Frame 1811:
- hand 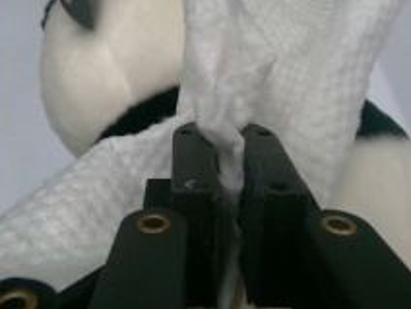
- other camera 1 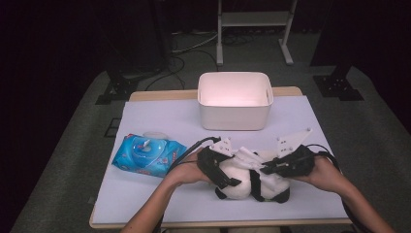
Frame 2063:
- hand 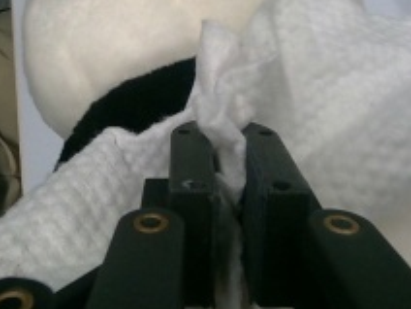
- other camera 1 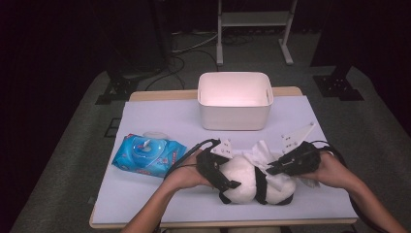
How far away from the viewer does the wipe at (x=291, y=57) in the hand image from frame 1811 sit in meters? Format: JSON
{"value_m": 0.129}

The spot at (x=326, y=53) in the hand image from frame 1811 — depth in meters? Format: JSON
{"value_m": 0.130}

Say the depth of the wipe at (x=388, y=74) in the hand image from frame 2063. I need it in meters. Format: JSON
{"value_m": 0.104}

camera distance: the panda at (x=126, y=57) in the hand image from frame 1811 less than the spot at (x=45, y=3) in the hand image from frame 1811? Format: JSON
{"value": true}

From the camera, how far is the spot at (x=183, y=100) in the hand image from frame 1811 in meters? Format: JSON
{"value_m": 0.122}

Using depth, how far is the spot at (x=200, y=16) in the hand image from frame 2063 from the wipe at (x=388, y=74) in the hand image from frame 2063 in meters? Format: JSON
{"value_m": 0.056}

